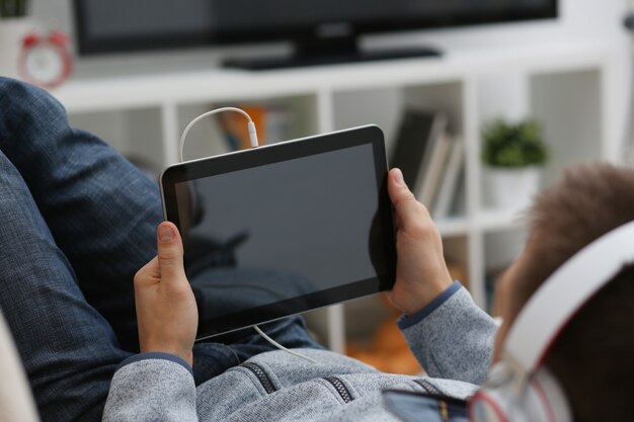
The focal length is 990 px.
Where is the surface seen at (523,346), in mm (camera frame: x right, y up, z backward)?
(123, -81, -591)

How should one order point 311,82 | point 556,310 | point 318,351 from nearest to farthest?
point 556,310, point 318,351, point 311,82

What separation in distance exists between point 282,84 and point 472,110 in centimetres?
50

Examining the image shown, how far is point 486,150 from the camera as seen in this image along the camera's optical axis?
2.68 metres

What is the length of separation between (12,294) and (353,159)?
36 centimetres

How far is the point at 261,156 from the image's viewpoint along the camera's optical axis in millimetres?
974

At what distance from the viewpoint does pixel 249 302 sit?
0.98 m

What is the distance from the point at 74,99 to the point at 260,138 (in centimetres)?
49

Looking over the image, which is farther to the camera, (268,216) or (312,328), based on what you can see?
(312,328)

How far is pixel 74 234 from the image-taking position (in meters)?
1.00

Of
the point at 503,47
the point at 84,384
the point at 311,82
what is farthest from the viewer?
the point at 503,47

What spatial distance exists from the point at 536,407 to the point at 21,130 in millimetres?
604

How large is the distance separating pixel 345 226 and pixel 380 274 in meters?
0.06

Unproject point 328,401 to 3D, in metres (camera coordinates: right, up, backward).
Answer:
(0.01, -0.16, -0.85)

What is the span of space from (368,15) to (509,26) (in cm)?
52

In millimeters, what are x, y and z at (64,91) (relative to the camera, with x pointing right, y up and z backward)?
(-558, 264, -2189)

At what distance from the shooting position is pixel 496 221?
2562 mm

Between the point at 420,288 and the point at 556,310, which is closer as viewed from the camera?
the point at 556,310

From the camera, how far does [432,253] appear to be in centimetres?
101

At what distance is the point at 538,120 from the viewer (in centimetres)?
287

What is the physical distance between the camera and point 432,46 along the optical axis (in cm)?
277

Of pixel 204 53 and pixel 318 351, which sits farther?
pixel 204 53

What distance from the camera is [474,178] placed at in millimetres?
2508
